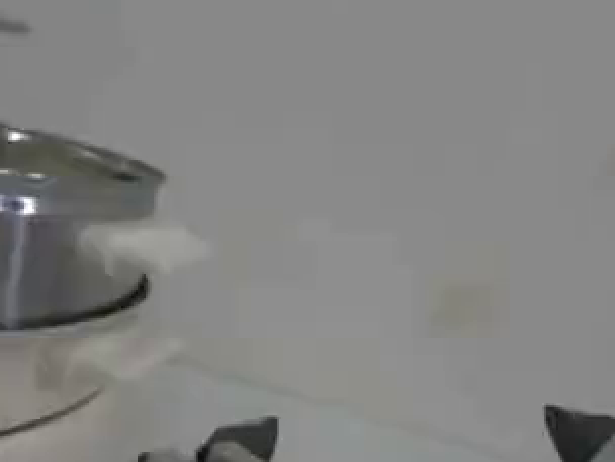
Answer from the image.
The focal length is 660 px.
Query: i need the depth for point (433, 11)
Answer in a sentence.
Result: The depth is 63 cm.
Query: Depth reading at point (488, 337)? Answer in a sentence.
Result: I'd say 64 cm.
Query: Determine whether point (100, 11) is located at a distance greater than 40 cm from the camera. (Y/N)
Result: Y
